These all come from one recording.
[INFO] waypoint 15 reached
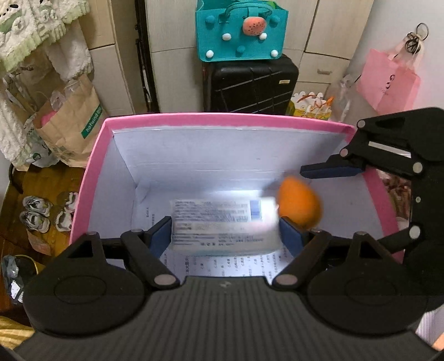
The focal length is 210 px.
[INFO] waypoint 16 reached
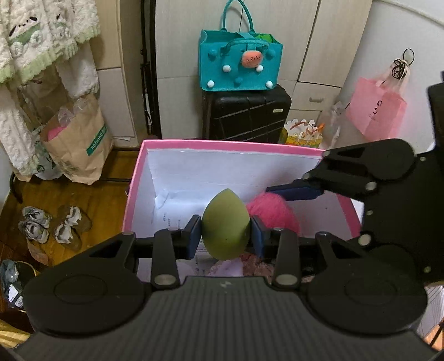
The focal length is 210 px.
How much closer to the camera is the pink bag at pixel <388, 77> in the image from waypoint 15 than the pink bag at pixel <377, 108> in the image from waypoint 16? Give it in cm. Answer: 12.0
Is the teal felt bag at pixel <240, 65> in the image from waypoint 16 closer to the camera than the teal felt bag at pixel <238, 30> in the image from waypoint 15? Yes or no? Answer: no
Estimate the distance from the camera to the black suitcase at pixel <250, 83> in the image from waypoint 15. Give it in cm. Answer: 66.4
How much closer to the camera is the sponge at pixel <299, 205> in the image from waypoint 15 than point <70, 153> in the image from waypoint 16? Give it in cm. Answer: 51.5
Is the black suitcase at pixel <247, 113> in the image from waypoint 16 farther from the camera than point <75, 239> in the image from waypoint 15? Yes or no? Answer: yes
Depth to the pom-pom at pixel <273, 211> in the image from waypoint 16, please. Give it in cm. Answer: 16.1
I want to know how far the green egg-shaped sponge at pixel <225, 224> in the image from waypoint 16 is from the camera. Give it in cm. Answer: 13.1
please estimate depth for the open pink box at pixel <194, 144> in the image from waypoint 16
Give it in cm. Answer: 19.8
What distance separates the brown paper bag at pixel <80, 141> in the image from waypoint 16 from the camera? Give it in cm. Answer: 68.8
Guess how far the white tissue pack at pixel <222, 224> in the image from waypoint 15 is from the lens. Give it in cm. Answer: 13.2
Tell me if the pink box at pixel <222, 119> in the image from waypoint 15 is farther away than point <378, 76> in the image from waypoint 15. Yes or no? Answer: no
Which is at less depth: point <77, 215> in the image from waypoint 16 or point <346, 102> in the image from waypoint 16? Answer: point <77, 215> in the image from waypoint 16
